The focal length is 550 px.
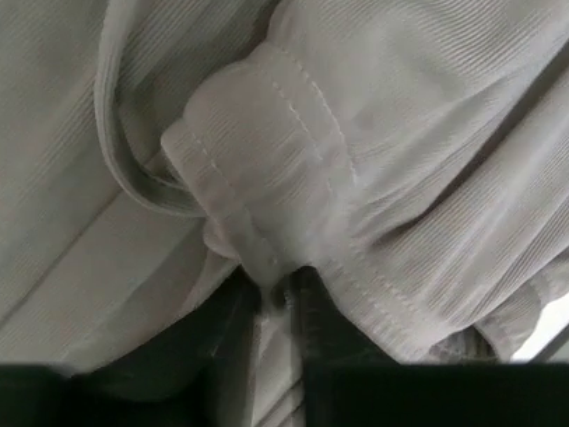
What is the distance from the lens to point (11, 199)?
137 mm

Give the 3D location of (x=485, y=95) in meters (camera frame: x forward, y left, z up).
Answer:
(0.157, -0.058, 0.034)

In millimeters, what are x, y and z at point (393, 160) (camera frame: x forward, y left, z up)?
(153, -30, 15)

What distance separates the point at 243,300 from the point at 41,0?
0.076 metres

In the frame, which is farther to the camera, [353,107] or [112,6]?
[353,107]

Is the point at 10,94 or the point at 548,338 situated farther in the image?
the point at 548,338

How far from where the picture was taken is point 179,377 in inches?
2.88

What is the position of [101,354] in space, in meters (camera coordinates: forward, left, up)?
(0.178, 0.059, -0.046)

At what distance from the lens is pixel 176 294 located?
0.574 ft

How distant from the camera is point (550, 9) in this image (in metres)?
0.146

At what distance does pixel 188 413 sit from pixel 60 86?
0.091m

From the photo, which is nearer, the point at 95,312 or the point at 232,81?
the point at 232,81

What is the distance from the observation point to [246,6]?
13.3 centimetres

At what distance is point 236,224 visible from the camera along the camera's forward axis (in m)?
0.140

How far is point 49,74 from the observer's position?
124 mm

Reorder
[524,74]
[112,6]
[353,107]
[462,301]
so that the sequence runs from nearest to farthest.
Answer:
[112,6]
[353,107]
[524,74]
[462,301]

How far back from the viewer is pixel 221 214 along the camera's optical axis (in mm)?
138

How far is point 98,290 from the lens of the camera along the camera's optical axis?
6.42 inches

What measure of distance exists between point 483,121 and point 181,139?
3.57 inches

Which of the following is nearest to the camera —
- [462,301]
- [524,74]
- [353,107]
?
[353,107]

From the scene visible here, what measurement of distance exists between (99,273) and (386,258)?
87mm

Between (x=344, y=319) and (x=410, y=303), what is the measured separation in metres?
0.086

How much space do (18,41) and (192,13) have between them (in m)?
0.038
